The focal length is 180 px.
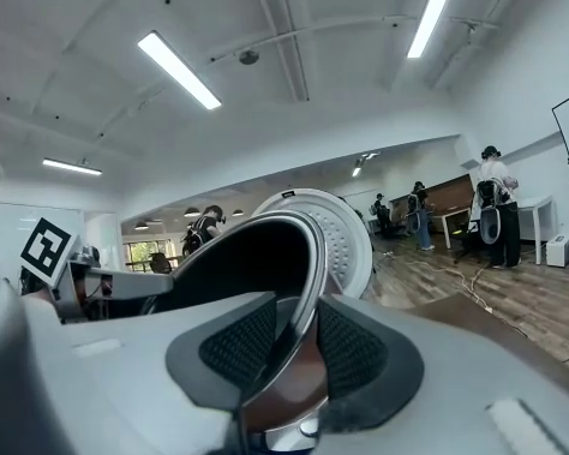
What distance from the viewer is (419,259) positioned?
2.89 metres

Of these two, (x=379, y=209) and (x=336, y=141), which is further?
(x=379, y=209)

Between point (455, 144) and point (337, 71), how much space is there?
2547 mm

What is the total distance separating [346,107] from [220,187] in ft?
8.97

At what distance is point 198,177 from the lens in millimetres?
3419

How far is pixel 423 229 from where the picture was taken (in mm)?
3213

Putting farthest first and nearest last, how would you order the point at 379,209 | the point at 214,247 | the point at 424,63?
the point at 379,209 > the point at 424,63 > the point at 214,247

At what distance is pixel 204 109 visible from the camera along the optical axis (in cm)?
282.7

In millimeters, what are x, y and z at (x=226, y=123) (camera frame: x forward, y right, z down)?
(3152, -1183, -2021)

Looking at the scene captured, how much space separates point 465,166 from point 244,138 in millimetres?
4226

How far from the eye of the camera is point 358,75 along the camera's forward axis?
87.71 inches

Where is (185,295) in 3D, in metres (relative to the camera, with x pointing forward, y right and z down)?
(0.219, -0.129, 0.090)

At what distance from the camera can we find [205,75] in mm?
2033

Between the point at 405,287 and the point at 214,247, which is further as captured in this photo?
the point at 405,287

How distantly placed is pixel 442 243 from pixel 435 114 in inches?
108.98

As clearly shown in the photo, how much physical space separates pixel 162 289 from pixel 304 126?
3.23m

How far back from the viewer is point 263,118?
117.42 inches

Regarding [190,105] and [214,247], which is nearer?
[214,247]

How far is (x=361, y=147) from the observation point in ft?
8.52

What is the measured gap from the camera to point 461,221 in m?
2.74

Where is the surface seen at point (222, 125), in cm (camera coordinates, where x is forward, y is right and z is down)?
(317.6, -126.0, -198.4)

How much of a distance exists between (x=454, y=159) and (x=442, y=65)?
1.80 metres

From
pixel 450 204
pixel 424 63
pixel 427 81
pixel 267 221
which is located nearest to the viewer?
pixel 267 221
